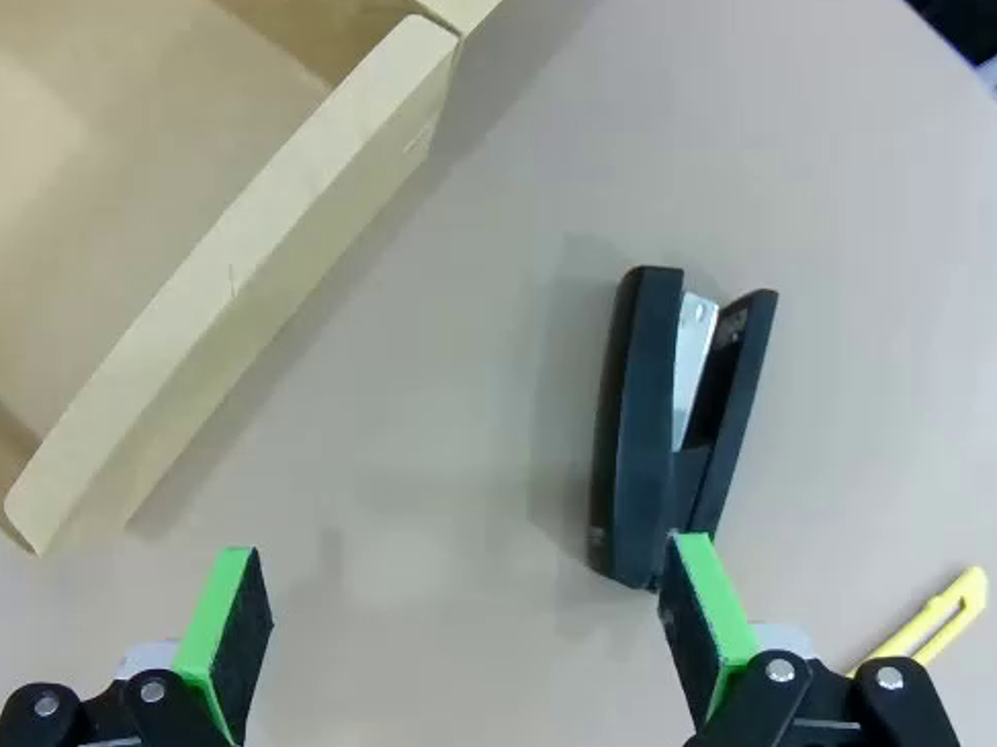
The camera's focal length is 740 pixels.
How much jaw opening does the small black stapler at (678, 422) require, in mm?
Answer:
53 millimeters
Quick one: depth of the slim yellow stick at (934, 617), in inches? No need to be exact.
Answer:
Somewhere near 11 inches.
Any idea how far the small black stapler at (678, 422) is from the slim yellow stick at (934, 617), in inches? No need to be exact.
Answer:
About 7 inches.
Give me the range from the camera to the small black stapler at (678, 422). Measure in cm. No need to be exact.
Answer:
The small black stapler at (678, 422) sits about 26 centimeters away.
